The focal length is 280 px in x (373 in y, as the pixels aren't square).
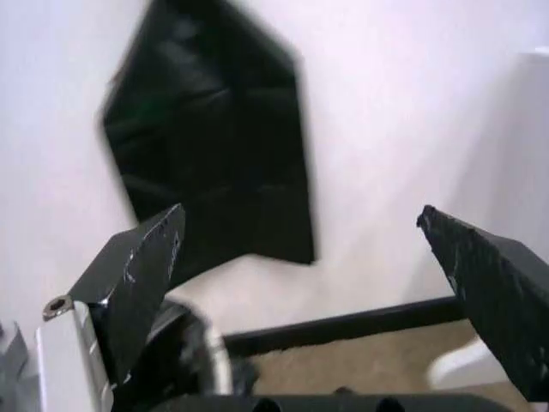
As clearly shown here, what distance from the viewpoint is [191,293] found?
641 mm

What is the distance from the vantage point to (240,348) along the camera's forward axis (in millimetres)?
707

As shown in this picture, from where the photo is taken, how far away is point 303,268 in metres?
0.628

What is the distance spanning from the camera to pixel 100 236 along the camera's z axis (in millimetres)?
587

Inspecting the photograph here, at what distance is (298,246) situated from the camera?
0.514 metres

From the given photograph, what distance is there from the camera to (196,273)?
1.713 feet

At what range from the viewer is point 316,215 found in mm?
571

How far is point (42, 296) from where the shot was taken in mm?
656
